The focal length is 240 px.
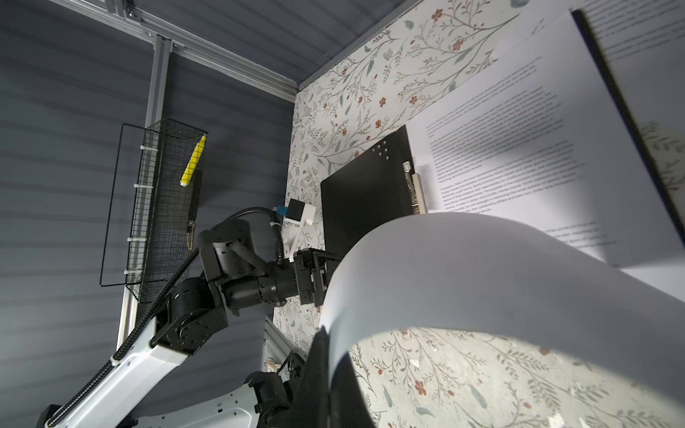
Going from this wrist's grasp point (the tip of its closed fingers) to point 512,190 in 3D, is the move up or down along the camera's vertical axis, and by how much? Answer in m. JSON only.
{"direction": "up", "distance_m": 0.071}

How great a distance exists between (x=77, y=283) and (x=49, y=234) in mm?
115

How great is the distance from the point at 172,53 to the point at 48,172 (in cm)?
38.8

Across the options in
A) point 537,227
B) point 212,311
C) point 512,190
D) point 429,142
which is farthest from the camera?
point 429,142

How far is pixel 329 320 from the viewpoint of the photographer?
9.6 cm

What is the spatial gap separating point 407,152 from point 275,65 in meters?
0.55

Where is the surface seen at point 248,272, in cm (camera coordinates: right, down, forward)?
(-11.4, 8.3, 33.6)

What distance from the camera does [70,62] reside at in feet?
1.75

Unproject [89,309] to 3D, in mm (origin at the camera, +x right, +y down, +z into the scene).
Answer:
(-561, 220, 558)

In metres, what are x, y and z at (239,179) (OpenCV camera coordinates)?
(-0.284, -0.086, 0.756)

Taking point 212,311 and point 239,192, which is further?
point 239,192

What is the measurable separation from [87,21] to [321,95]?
55.2 cm

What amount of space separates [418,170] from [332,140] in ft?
0.88

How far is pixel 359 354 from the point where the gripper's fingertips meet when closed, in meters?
0.42

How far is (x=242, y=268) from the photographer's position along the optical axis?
32.7 cm

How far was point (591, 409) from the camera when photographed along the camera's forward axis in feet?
0.72

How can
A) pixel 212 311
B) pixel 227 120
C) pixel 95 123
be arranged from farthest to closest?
1. pixel 227 120
2. pixel 95 123
3. pixel 212 311

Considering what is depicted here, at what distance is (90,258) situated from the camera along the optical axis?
55.8 cm

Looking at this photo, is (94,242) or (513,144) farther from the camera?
(94,242)

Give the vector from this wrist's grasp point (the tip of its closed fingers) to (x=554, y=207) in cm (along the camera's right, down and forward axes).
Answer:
(23.7, -5.2, 15.9)

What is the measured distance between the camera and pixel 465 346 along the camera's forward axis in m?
0.31

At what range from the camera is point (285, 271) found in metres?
0.36

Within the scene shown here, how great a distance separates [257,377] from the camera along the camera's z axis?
50.2cm

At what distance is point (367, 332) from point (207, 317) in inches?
11.95

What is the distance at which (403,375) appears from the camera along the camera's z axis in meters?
0.38

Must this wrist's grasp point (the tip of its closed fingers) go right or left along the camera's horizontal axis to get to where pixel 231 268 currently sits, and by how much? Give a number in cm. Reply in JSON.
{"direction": "left", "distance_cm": 13.2}

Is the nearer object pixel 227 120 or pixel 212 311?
pixel 212 311
